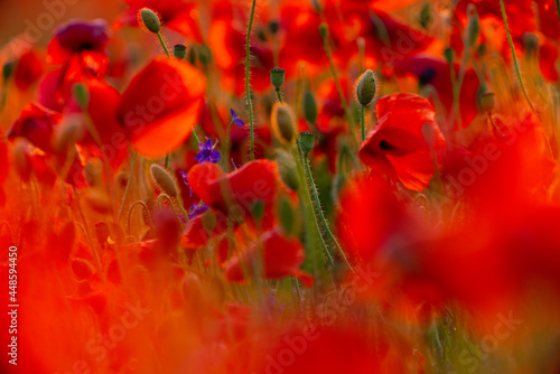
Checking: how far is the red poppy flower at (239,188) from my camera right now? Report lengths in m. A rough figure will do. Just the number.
0.65
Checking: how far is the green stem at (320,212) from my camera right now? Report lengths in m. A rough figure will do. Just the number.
0.71
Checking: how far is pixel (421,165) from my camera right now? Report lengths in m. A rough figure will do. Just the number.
0.68
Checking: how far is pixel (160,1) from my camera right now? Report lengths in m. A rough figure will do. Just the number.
0.96
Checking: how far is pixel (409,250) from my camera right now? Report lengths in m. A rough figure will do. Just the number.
0.54
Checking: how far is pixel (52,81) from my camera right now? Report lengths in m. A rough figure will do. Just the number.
0.93
